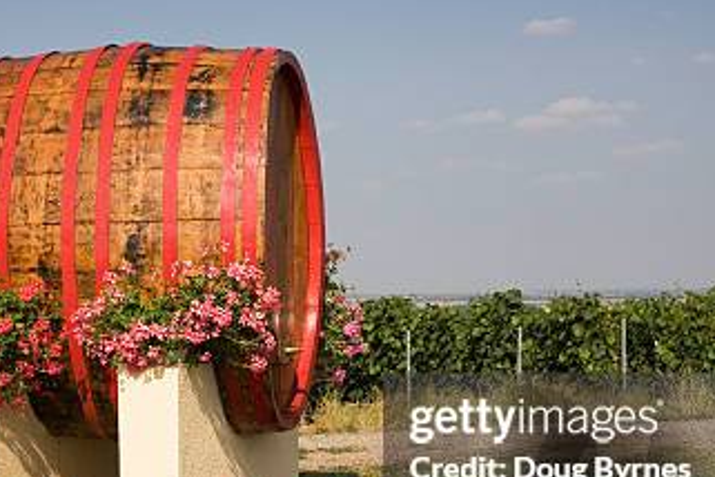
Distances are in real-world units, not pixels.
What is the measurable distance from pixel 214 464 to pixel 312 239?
2277mm

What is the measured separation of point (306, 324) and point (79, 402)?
2.04 m

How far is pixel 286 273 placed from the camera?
1089cm

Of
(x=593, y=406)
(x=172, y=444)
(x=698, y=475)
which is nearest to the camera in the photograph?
(x=172, y=444)

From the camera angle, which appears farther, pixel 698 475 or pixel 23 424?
pixel 698 475

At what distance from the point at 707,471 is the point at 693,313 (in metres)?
7.37

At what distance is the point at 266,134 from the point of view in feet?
31.7

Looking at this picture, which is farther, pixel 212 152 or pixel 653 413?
pixel 653 413

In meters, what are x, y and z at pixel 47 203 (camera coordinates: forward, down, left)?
(9.62, -0.22, 1.97)

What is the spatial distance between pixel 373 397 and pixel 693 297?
5259 mm

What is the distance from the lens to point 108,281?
9.49 m

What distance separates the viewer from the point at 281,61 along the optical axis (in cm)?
1042

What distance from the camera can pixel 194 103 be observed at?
9767mm

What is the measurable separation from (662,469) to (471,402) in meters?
5.27

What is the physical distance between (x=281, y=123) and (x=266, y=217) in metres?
1.26

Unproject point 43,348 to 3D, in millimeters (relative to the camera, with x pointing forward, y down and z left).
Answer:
(9562, 699, 1995)

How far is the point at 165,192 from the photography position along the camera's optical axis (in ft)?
31.2

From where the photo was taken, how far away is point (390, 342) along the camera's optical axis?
24120mm

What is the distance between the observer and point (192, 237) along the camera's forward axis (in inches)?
375

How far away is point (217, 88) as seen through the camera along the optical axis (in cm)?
987

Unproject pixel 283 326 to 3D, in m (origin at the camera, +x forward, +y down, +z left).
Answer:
(10.85, 0.63, 0.52)

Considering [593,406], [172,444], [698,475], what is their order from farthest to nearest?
1. [593,406]
2. [698,475]
3. [172,444]

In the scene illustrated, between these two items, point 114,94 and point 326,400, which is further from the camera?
point 326,400
